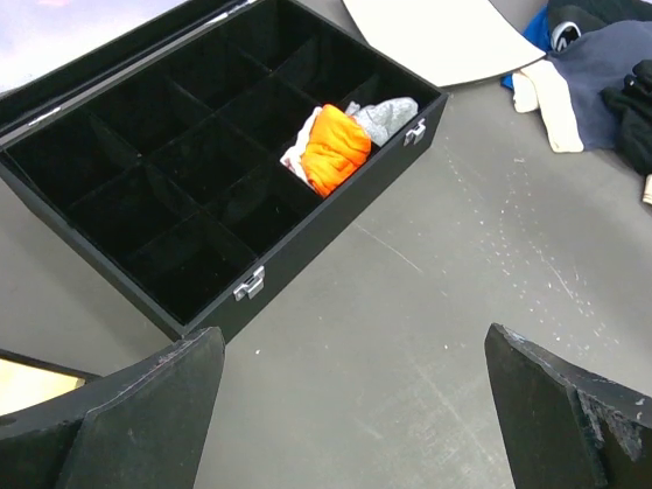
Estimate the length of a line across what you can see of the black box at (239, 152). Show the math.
Physical span ≈ 27.7 cm
Edges: (124, 35), (327, 243)
Span in pixels = √((327 - 124)² + (243 - 35)²) = 291 px
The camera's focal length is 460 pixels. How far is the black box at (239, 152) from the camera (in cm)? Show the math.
Depth = focal length · physical span / span in pixels = 460 · 27.7 / 291 = 43.8 cm
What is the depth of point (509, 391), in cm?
12.6
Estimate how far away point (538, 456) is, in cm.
10.6
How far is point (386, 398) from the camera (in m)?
0.391
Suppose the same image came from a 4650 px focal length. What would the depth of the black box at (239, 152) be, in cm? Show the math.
Depth = focal length · physical span / span in pixels = 4650 · 27.7 / 291 = 442.6 cm
